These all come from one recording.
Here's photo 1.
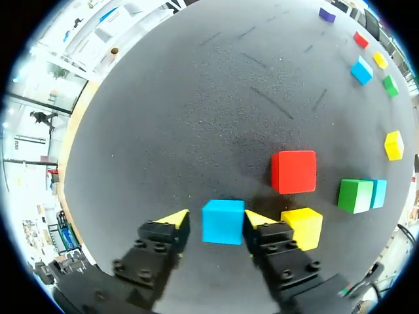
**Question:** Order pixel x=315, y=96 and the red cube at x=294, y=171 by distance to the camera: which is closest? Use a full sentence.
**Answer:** Depth-wise, of pixel x=315, y=96 and the red cube at x=294, y=171, the nearer is the red cube at x=294, y=171.

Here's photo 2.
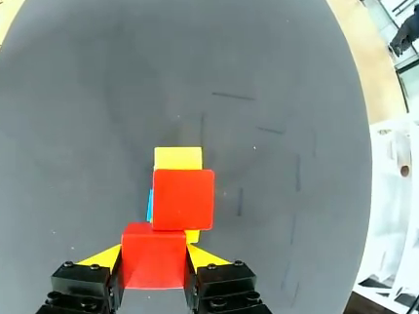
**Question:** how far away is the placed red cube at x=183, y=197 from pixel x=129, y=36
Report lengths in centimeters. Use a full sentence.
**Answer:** The distance of pixel x=129, y=36 from the placed red cube at x=183, y=197 is about 23cm.

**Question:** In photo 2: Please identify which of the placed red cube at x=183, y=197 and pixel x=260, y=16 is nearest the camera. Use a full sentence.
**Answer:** Depth-wise, of the placed red cube at x=183, y=197 and pixel x=260, y=16, the nearer is the placed red cube at x=183, y=197.

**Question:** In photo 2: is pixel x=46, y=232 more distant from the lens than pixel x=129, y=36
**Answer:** No

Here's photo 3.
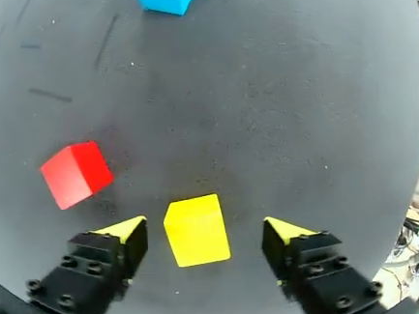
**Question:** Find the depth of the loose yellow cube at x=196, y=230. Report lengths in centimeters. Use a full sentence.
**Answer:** The loose yellow cube at x=196, y=230 appears at a camera distance of 9cm.

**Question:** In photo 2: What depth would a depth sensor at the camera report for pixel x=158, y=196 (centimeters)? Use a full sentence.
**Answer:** Looking through the camera, pixel x=158, y=196 is about 9cm away.

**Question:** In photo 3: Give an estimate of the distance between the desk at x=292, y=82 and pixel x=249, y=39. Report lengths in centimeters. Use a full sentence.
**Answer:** The straight-line distance between the desk at x=292, y=82 and pixel x=249, y=39 is 4cm.

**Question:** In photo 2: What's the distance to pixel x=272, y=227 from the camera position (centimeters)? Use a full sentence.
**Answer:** The z-distance from the camera to pixel x=272, y=227 is 23cm.

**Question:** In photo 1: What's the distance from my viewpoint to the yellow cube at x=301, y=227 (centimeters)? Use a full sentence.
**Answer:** Relative to the camera, the yellow cube at x=301, y=227 sits at a depth of 8cm.

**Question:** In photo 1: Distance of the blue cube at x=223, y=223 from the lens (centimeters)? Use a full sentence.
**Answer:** The estimated depth of the blue cube at x=223, y=223 from the camera is 9cm.

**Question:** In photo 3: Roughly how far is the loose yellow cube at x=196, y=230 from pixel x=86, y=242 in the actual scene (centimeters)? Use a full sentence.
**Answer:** The real-world distance between the loose yellow cube at x=196, y=230 and pixel x=86, y=242 is approximately 5cm.

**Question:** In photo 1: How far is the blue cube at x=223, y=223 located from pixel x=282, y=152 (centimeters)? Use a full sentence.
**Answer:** The blue cube at x=223, y=223 and pixel x=282, y=152 are 6cm apart.

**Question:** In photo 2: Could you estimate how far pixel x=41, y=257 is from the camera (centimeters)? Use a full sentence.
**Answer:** Pixel x=41, y=257 has a depth from the camera of 16cm.

